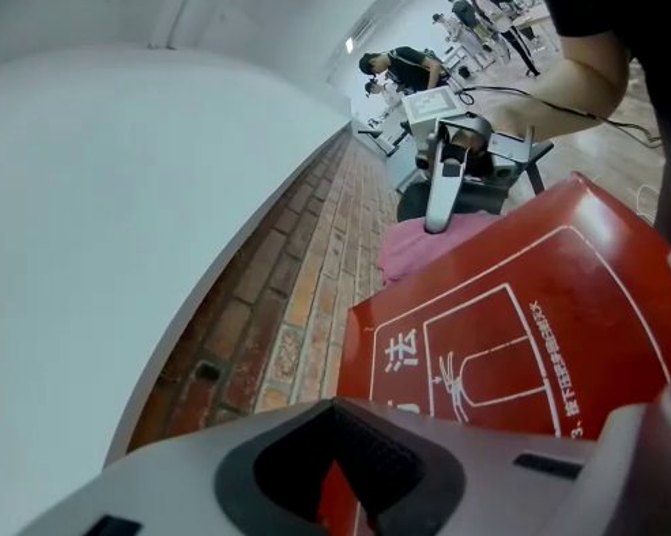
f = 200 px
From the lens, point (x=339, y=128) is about 55.4 inches away.
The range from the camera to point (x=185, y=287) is 7.3 inches.
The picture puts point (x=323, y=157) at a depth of 47.4 inches.
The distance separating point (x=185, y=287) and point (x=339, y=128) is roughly 64.1 inches.
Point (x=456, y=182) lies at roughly 7.7 inches from the camera.
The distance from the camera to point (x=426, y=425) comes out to 2.6 inches.
